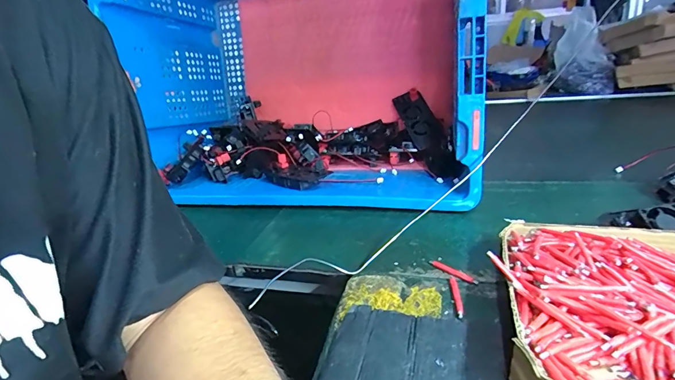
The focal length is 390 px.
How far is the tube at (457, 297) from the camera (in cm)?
36.4
